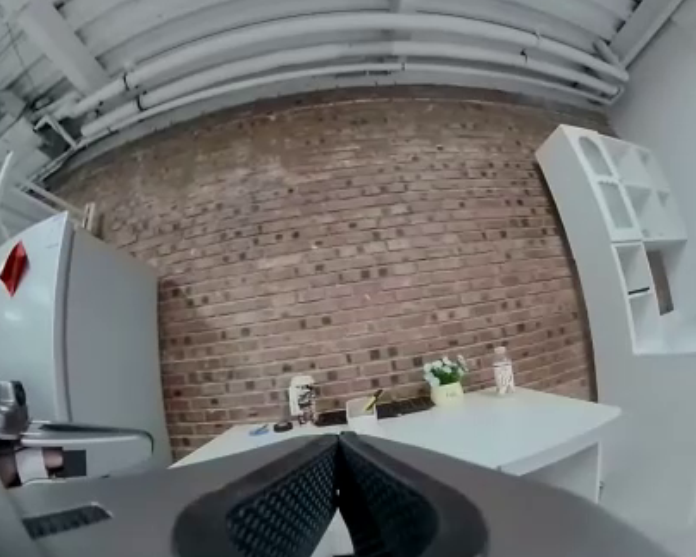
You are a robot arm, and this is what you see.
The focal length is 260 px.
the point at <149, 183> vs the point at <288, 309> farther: The point at <149, 183>.
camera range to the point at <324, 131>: 132.5 cm.
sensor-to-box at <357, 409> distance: 81.9 cm.
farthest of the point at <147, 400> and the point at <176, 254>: The point at <176, 254>.
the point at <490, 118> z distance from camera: 138.9 cm.
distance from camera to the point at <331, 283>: 111.8 cm.
